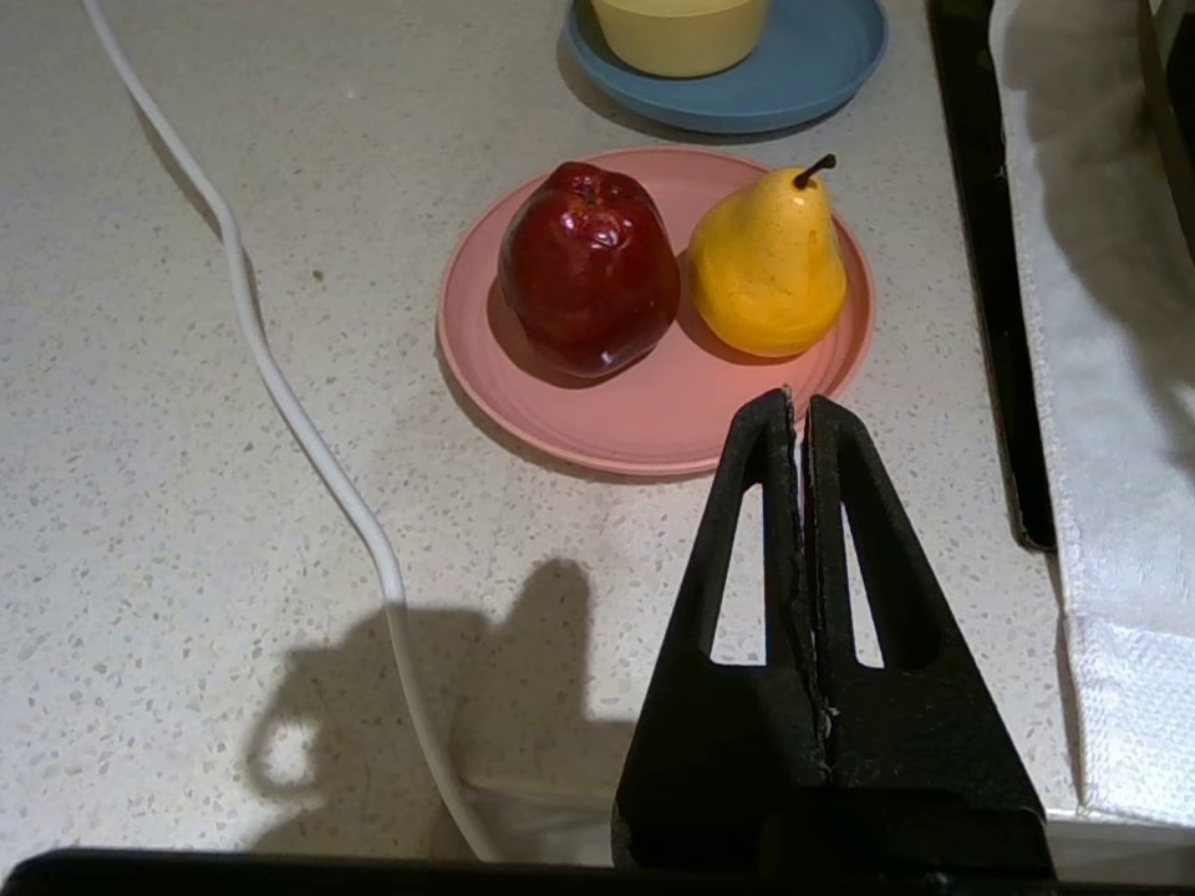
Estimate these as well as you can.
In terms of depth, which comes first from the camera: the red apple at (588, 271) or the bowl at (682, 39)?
the red apple
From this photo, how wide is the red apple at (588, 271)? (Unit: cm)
6.4 cm
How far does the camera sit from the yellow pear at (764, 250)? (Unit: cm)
31.1 cm
